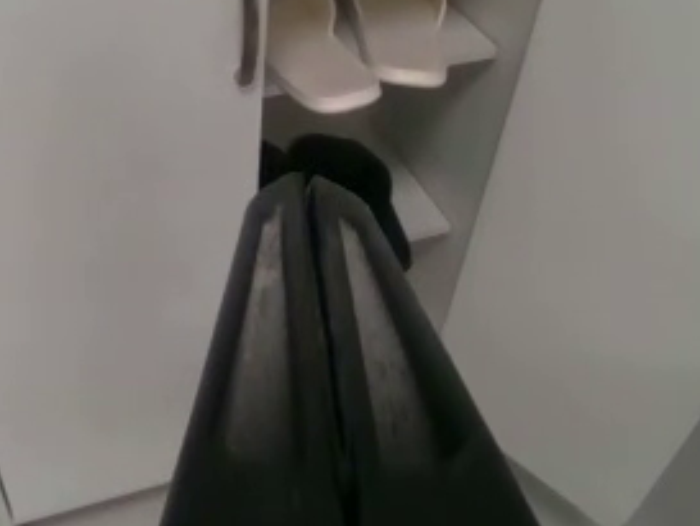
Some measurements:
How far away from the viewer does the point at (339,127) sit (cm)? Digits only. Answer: 92.7
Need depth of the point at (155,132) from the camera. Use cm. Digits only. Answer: 52.6
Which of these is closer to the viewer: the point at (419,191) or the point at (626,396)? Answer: point at (626,396)
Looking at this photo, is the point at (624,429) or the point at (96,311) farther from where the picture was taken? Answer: point at (624,429)
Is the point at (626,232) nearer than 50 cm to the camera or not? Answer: No.
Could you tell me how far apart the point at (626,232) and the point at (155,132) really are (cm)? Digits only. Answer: 37.8
